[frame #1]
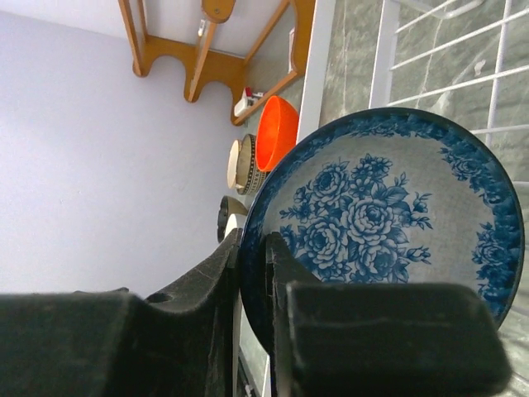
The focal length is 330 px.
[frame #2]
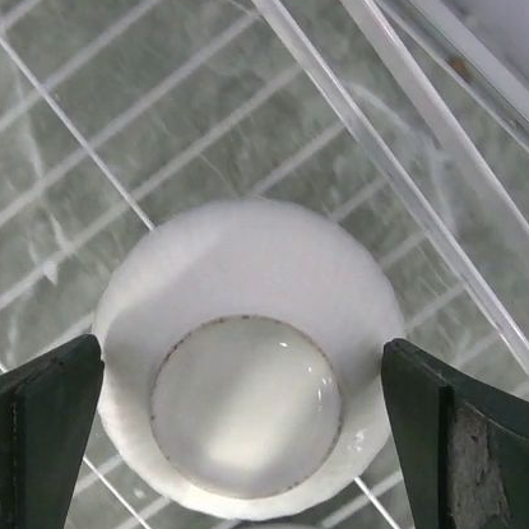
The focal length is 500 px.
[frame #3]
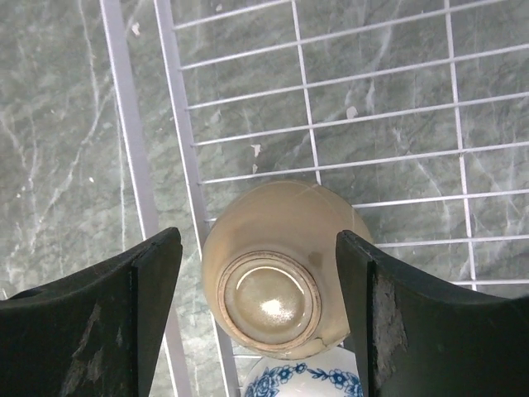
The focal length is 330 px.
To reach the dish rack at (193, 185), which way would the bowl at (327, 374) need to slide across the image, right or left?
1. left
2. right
1
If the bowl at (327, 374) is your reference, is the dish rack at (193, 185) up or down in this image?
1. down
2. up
2
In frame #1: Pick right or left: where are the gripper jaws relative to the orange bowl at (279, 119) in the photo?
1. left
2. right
1
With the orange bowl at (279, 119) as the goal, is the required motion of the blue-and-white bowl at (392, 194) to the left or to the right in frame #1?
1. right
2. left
2
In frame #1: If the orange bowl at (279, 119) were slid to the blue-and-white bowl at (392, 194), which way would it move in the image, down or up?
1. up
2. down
2
